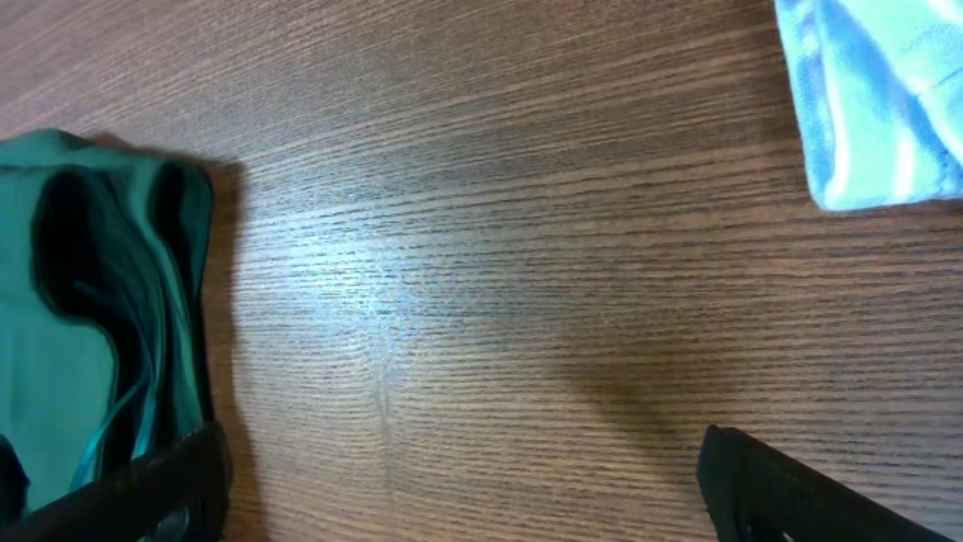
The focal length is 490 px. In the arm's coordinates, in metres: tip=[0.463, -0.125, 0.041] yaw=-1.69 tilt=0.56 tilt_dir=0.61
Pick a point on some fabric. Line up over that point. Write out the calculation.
Fabric: pixel (874, 59)
Where the gripper would land: (545, 386)
Offset right in the picture: about 0.069 m
Offset up in the picture: about 0.074 m
Picture right, in the arm's axes = (cos(yaw), sin(yaw)) = (cos(-1.69), sin(-1.69)) = (-0.119, -0.993)
Picture up, in the arm's axes = (-sin(yaw), cos(yaw)) = (0.993, -0.119)
Move = offset right * picture right + offset up * picture up = 0.069 * (-0.119, -0.993) + 0.074 * (0.993, -0.119) = (0.065, -0.077) m
Target = tip + move = (0.463, -0.125) + (0.065, -0.077) = (0.528, -0.202) m
Distance to move = sqrt(0.065^2 + (-0.077)^2) = 0.101 m
Lined up to begin with (within 0.02 m)? 0.101 >= 0.02, so no
